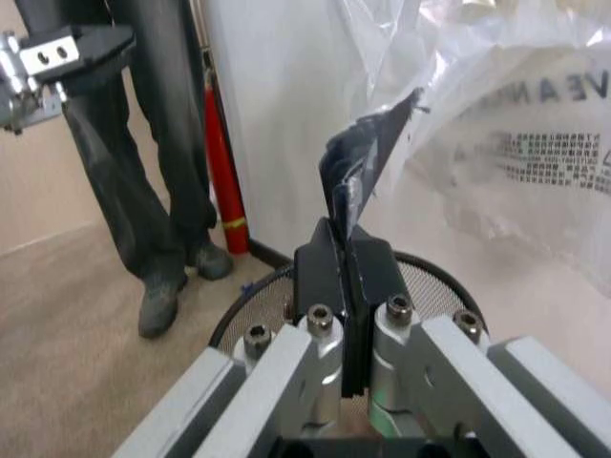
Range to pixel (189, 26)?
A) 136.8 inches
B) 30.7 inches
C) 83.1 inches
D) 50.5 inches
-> B
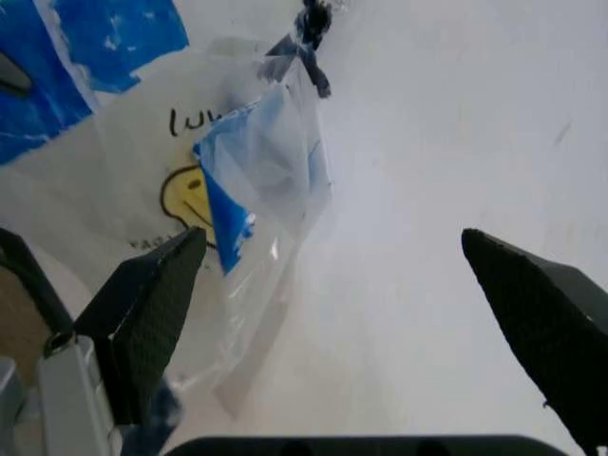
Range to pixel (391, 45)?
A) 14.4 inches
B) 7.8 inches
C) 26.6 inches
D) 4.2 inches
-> A
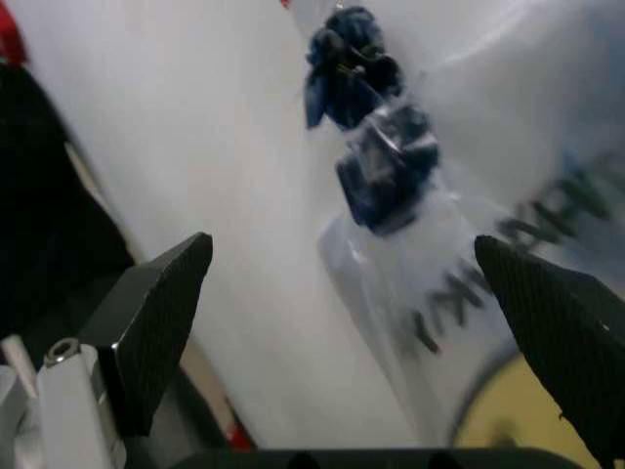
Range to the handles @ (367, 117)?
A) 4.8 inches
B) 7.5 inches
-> B
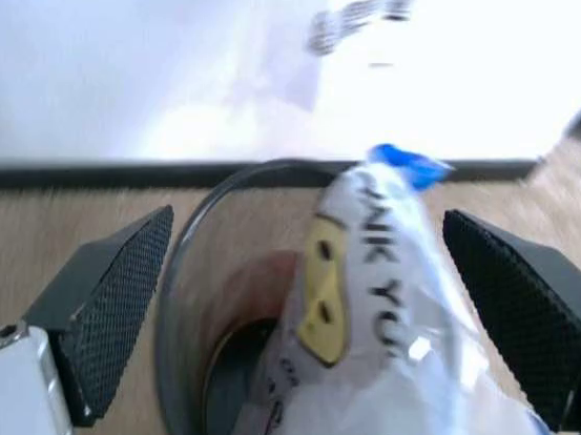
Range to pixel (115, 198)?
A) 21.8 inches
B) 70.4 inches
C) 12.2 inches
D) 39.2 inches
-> A
